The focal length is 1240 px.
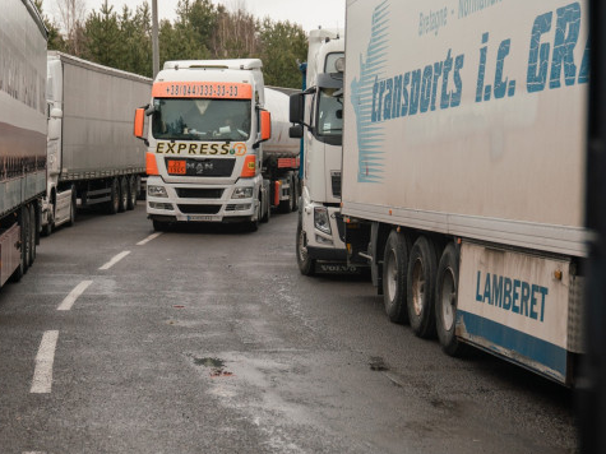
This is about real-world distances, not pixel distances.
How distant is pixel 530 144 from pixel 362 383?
7.30 feet

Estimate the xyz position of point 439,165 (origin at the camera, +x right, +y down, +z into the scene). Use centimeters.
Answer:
(114, -52, 1052)

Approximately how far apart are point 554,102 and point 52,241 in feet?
55.0

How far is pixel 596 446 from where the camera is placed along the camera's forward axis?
1946 mm

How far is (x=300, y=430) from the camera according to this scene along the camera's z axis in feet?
24.9

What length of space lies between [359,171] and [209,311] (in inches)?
89.0

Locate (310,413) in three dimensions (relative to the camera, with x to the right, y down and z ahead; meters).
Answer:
(0.05, 1.22, 8.12)

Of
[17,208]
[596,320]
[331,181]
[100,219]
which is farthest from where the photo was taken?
[100,219]

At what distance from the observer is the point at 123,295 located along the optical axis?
48.1ft

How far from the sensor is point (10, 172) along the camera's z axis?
12.8 metres

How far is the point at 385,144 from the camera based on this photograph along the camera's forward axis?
12.5 metres

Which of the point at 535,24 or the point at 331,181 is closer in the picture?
the point at 535,24

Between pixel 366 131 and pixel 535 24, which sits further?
pixel 366 131

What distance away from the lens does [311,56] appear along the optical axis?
18.0 metres

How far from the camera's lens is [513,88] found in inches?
342

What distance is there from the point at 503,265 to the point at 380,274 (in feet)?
14.6

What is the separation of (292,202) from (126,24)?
36.5 m

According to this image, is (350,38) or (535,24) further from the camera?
(350,38)

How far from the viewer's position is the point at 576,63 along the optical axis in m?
7.59

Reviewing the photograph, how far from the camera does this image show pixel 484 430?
7.79 m

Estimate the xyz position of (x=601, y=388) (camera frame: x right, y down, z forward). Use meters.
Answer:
(0.45, 0.24, 1.92)

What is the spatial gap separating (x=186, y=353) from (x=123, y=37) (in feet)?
198

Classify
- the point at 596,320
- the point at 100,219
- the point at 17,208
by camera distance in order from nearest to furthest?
the point at 596,320 < the point at 17,208 < the point at 100,219
